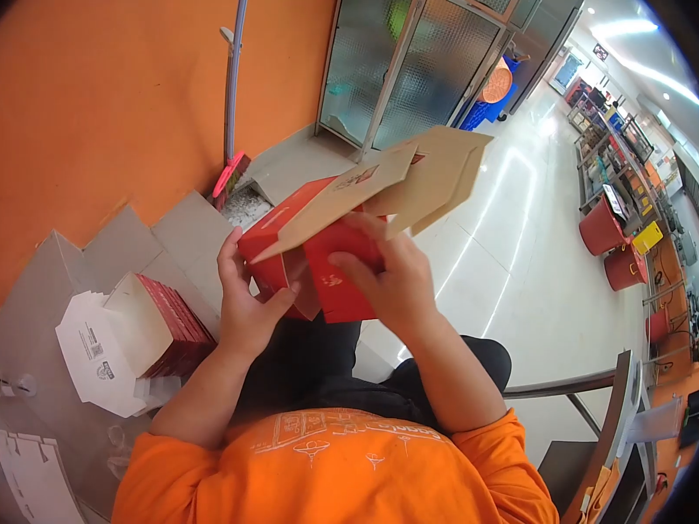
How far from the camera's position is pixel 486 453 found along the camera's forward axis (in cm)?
20.8

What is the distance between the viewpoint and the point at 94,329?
32.2 cm

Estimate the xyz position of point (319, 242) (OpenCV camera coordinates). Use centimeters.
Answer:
(-2.6, -1.7, 23.6)

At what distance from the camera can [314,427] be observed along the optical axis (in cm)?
22.2

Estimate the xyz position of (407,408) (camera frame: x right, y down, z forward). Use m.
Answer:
(0.092, 0.218, 0.355)

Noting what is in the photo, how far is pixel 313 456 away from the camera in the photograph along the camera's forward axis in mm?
182

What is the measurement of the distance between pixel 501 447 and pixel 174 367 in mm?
544

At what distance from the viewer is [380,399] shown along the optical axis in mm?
364

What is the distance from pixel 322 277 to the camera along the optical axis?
0.842 feet

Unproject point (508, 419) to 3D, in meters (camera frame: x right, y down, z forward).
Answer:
(0.209, 0.194, 0.254)

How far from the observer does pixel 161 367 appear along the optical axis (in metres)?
0.361

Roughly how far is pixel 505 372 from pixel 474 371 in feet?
0.912

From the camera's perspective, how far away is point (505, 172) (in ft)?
14.853

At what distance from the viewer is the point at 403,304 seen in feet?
0.717
